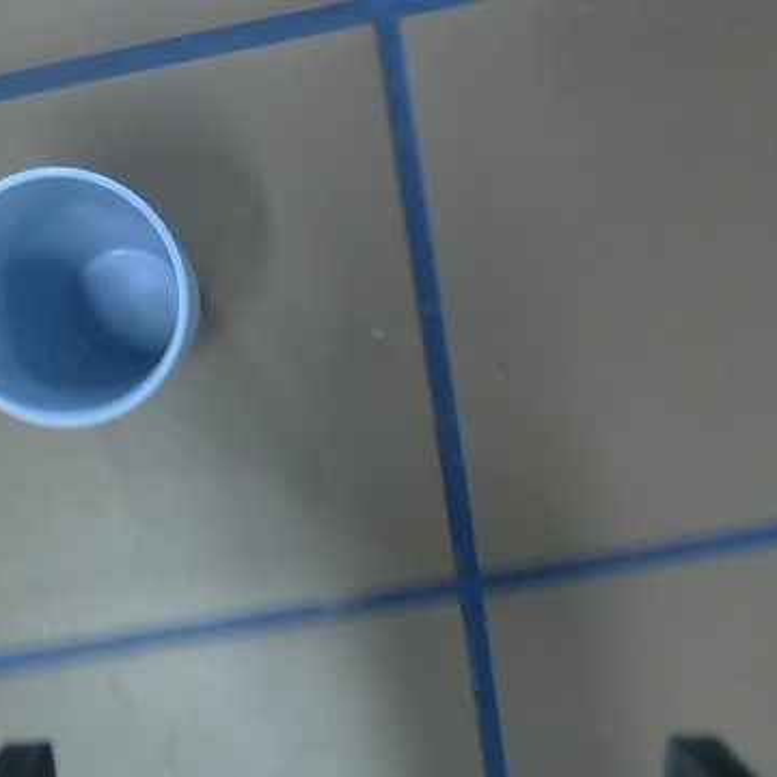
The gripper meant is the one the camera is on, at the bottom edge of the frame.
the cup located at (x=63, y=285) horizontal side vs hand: left
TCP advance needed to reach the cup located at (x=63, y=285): 26 cm
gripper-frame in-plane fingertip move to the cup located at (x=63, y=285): 10 cm left, 8 cm up
